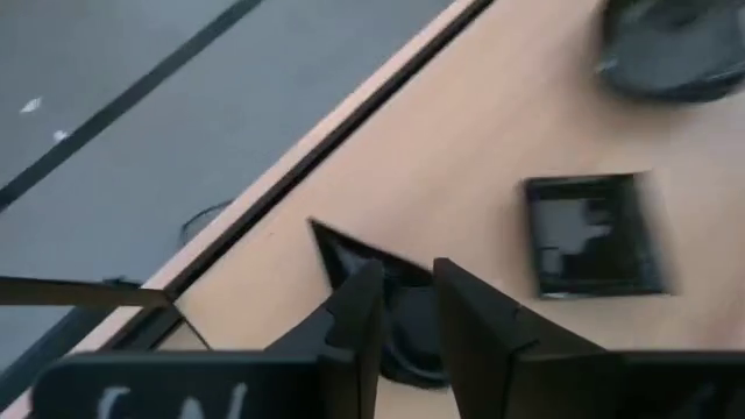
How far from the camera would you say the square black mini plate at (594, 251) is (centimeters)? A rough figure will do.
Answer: 19 cm.
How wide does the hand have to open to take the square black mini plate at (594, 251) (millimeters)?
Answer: About 61 mm.
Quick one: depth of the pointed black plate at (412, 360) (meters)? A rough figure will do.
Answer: The camera is 0.18 m from the pointed black plate at (412, 360).
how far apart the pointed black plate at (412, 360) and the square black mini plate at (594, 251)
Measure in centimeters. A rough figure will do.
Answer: ~11 cm
